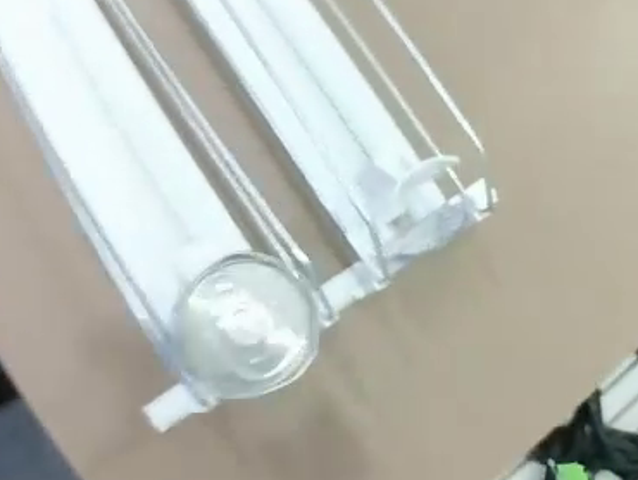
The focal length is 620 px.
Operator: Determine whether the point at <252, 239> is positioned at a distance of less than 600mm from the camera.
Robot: Yes
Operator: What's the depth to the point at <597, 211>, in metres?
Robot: 0.404m
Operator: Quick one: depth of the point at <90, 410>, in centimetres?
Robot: 33.4cm
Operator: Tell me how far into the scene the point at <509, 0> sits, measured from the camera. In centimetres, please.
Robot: 41.9cm
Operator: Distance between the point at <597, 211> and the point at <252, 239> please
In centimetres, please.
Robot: 23.6cm
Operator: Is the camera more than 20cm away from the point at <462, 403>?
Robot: Yes
